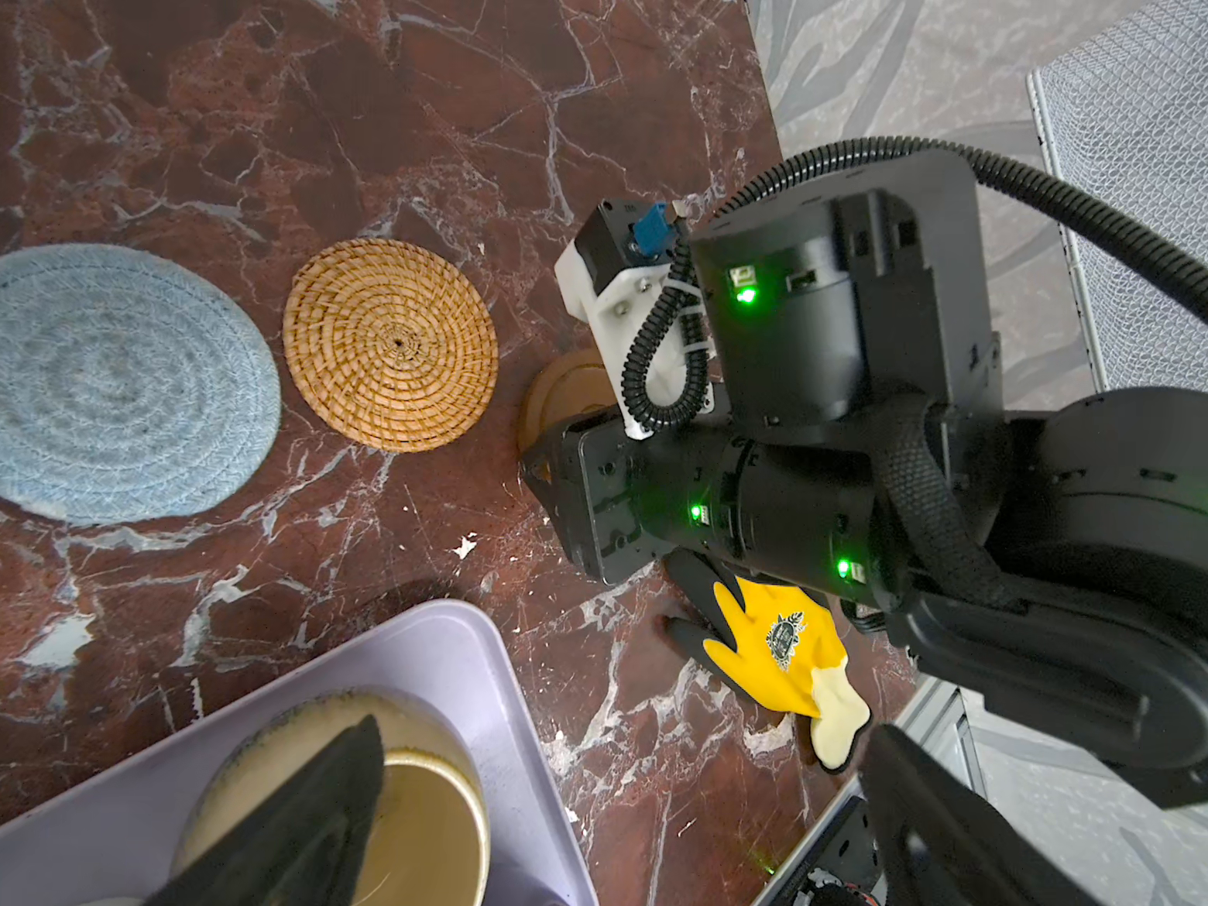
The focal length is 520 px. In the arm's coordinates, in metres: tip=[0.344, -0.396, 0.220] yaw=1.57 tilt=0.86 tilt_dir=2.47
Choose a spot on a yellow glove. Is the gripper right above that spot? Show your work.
Yellow glove: pixel (772, 646)
Where the gripper would land: (373, 634)
Error right in the image ≈ 0.275 m
Error up in the image ≈ -0.030 m
Image right, in the arm's axes = (cos(yaw), sin(yaw)) = (cos(1.57), sin(1.57)) = (0.001, 1.000)
Image up, in the arm's axes = (-sin(yaw), cos(yaw)) = (-1.000, 0.001)
Move = error right · image right + error up · image up = 0.275 · (0.001, 1.000) + (-0.030) · (-1.000, 0.001) = (0.030, 0.275) m
Target = tip + move = (0.344, -0.396) + (0.030, 0.275) = (0.374, -0.121) m
Length of the move = √(0.030² + 0.275²) = 0.277 m
Lined up (within 0.02 m)? 0.277 ≥ 0.02, so no
